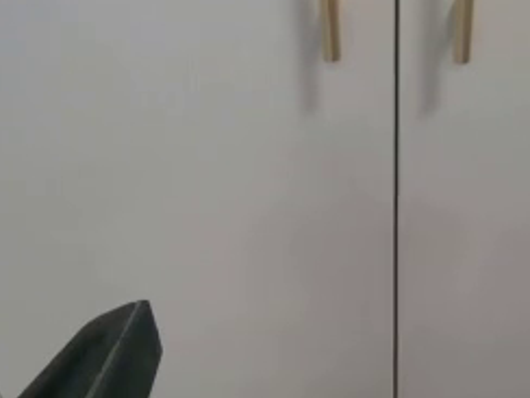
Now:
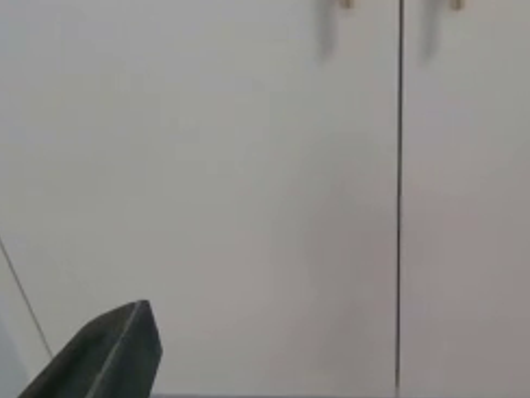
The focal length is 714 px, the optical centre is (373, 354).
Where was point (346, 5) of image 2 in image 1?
[331, 53]
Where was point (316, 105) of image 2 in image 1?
[300, 165]
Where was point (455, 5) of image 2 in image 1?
[460, 58]
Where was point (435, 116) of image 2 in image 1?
[436, 176]
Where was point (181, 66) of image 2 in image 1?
[144, 122]
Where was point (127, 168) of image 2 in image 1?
[87, 232]
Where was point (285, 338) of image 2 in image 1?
out of view
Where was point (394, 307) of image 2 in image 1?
[391, 376]
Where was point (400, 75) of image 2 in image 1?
[396, 132]
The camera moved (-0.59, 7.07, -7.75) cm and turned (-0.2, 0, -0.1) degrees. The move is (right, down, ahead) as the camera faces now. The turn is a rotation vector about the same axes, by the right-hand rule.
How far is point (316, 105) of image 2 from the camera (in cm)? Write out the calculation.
Same point in image 1: (300, 165)
Lens distortion: small
Without the rotation = (300, 165) rotated by (0.2, 0, 0.1) degrees = (300, 162)
Shift in y = 162 - 105 = 57 px
Pixels from centre = 162 - 354 = -192 px
Depth = (focal length × move down - pixels from centre × move ahead) / shift = (714 × 7.07 - (-192) × (-7.75)) / 57 = (5047.98 - 1488) / 57 = 3559.98 / 57 = 62.5 cm
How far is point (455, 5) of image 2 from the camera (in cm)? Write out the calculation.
Same point in image 1: (460, 58)
Lens distortion: small
Without the rotation = (460, 58) rotated by (0.2, 0, 0.1) degrees = (461, 55)
Shift in y = 55 - 5 = 50 px
Pixels from centre = 55 - 354 = -299 px
Depth = (focal length × move down - pixels from centre × move ahead) / shift = (714 × 7.07 - (-299) × (-7.75)) / 50 = (5047.98 - 2317.25) / 50 = 2730.73 / 50 = 54.6 cm
